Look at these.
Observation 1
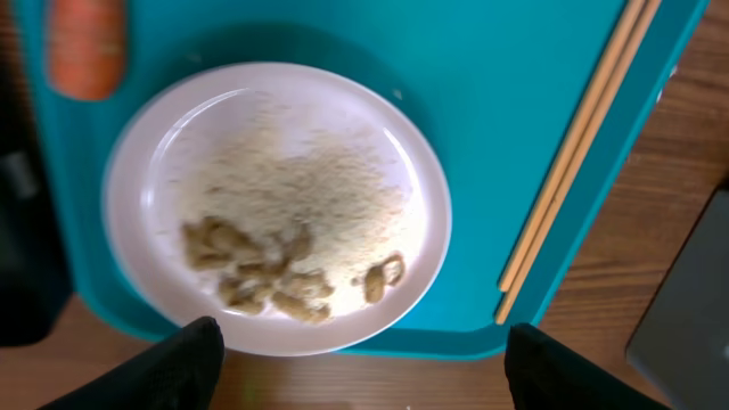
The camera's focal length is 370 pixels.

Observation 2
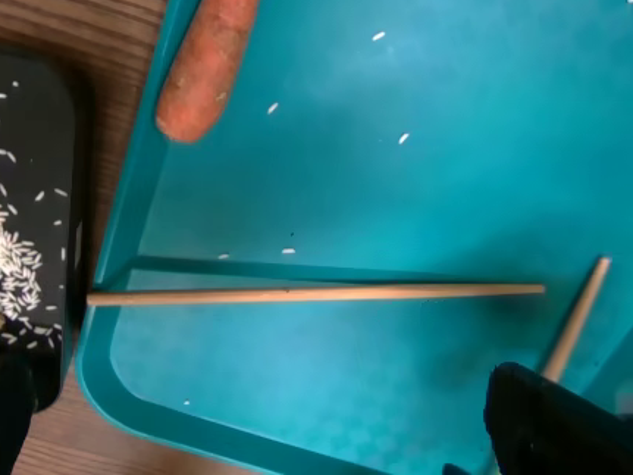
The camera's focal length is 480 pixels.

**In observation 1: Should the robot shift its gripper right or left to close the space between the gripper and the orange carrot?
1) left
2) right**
1

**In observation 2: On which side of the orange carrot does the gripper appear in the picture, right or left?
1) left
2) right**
2

